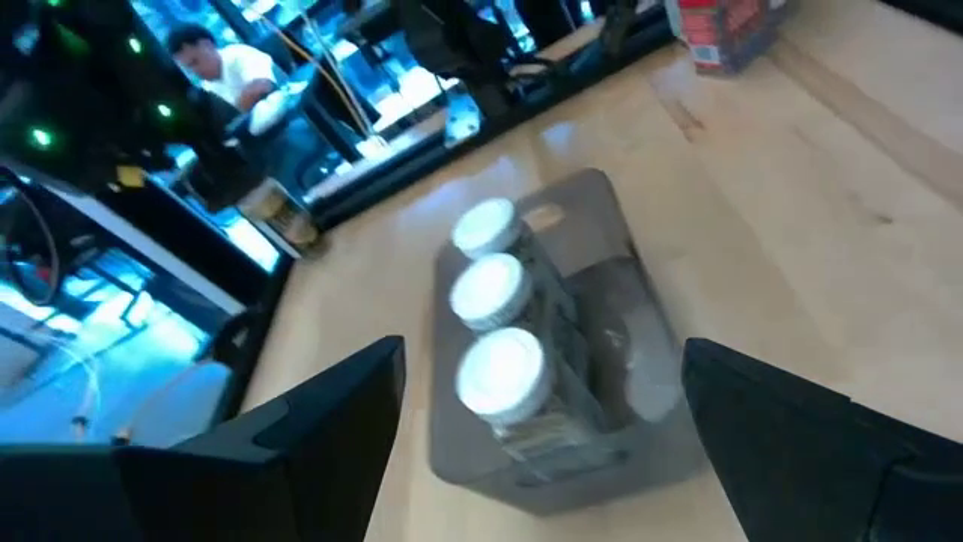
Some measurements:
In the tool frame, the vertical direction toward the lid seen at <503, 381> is down.
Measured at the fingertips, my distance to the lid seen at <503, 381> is 11.4 centimeters.
